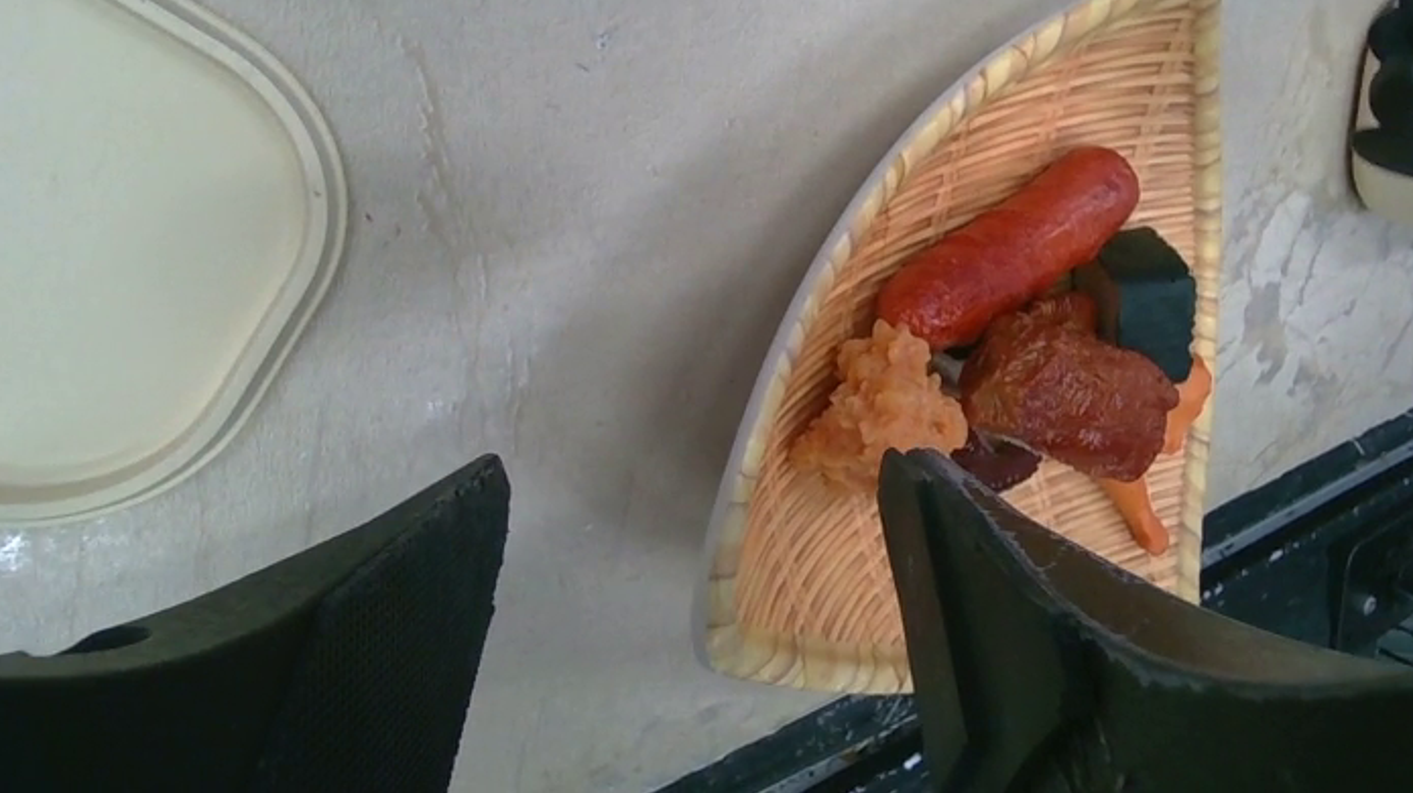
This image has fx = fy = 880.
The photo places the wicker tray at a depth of 25 cm.
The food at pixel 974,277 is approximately 3 cm in width.
